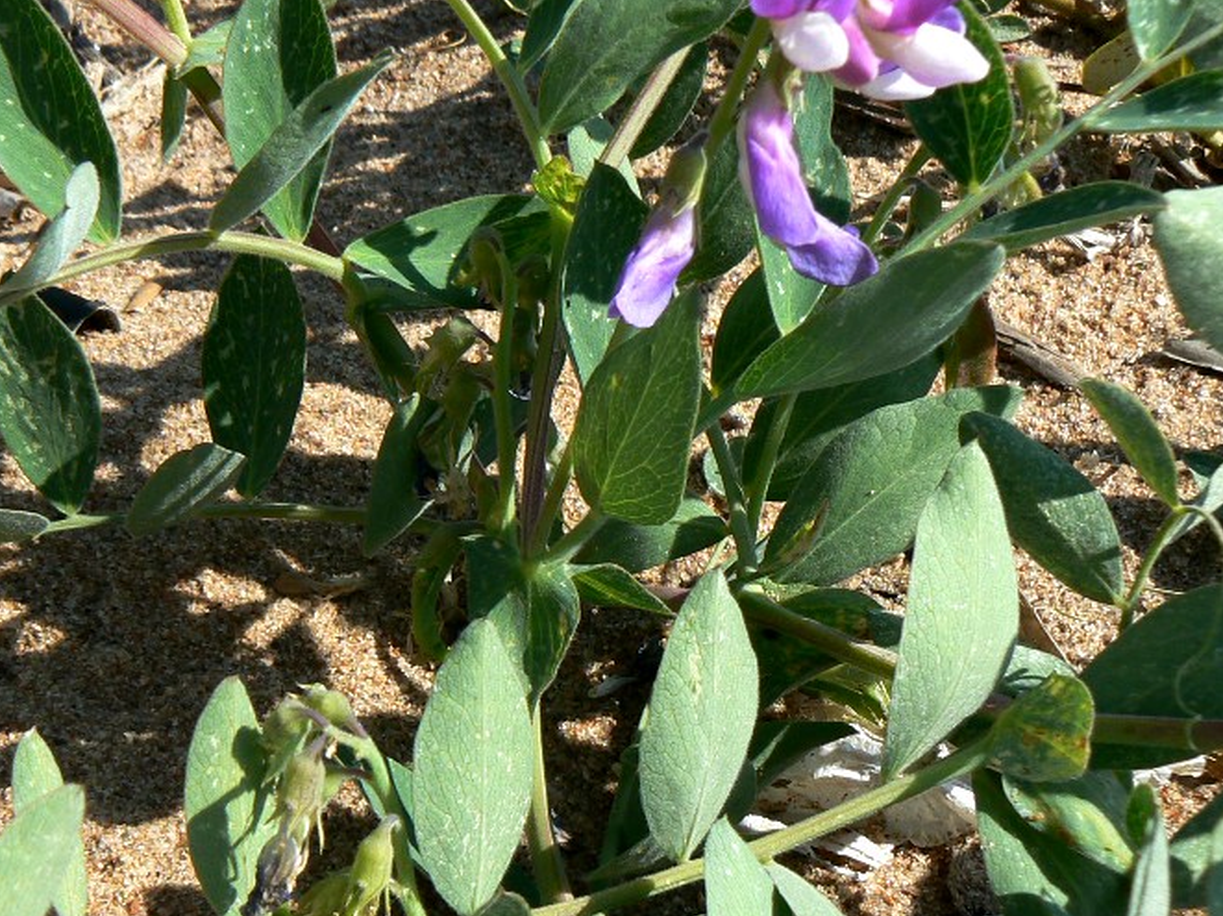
### What would the green leaflet at [474, 768] measure tip to tip? Reply in plain English.
Taking its longest dimension, the green leaflet at [474, 768] measures about 3.8 centimetres.

### What would the purple pea flower at [792, 197] measure tip to tip? Reply in plain English.
Taking its longest dimension, the purple pea flower at [792, 197] measures about 2.5 centimetres.

### What would the oval green leaf at [953, 611] measure tip to tip? Reply in plain English.
Taking its longest dimension, the oval green leaf at [953, 611] measures about 4.4 centimetres.

### Give me the range from the camera to the purple pea flower at [792, 197]. Reply in plain English.
In camera coordinates, the purple pea flower at [792, 197] has a depth of 27.7 centimetres.

### Width across the green leaflet at [474, 768], please. Reply in plain English.
To fit around the green leaflet at [474, 768], the fingers should spread 1.5 centimetres.

### In this image, is the oval green leaf at [953, 611] narrower than 2.8 centimetres?
yes

